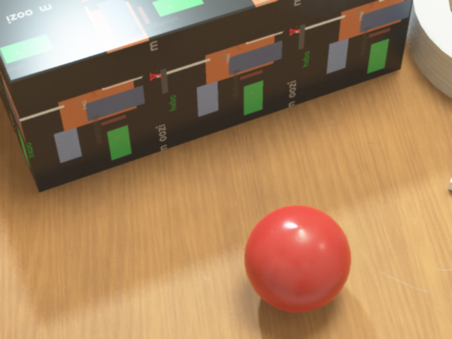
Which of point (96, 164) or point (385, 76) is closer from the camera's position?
point (96, 164)

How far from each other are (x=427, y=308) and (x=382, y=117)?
0.346 ft

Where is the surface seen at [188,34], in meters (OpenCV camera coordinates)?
(-0.015, -0.056, 0.406)

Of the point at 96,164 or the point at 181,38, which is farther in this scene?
the point at 96,164

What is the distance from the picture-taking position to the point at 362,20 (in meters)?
0.445

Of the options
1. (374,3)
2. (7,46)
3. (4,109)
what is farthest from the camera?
(4,109)

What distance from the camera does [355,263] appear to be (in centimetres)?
41.4

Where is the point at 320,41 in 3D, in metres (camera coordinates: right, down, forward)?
(0.043, -0.058, 0.444)

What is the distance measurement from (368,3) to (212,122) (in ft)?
0.293

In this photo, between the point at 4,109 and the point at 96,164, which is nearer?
the point at 96,164

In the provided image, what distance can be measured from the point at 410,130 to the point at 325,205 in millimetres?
61

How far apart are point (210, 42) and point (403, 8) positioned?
99 millimetres

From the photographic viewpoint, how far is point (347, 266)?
15.00 inches

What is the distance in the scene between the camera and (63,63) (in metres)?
0.390

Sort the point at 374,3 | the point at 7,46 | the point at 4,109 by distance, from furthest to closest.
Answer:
1. the point at 4,109
2. the point at 374,3
3. the point at 7,46

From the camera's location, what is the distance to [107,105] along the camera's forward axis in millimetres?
416

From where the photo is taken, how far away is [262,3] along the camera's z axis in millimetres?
411

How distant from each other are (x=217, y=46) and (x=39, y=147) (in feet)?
0.287

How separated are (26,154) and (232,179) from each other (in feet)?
0.304

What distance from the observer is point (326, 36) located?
0.443 m

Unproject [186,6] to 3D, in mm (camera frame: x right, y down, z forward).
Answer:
(-16, -68, 410)

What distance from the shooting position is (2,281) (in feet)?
1.348

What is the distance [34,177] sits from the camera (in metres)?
0.432
